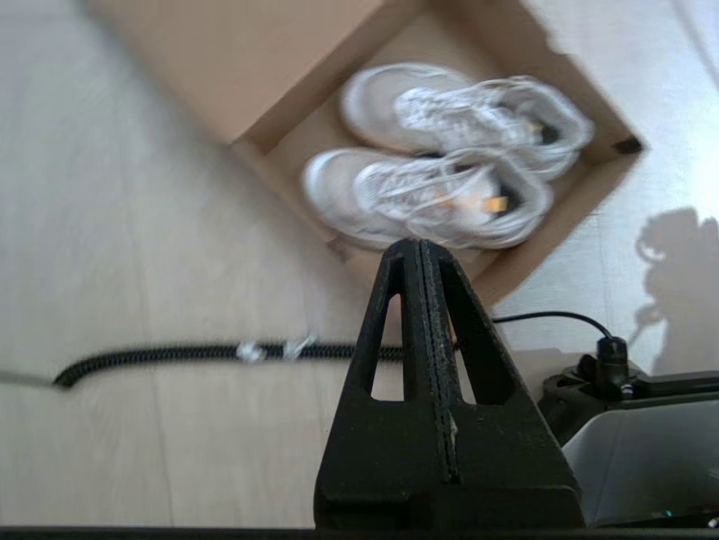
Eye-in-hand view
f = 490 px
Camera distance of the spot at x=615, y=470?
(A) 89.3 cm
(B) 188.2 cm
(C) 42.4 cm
C
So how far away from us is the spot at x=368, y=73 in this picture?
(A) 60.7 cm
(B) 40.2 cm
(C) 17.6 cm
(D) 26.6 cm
A
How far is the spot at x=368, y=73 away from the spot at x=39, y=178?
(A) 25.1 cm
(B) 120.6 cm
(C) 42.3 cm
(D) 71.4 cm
C
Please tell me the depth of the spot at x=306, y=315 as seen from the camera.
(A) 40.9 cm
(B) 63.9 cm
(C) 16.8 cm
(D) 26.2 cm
B
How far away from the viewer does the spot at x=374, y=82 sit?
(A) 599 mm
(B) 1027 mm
A
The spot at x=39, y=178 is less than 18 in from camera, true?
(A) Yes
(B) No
B
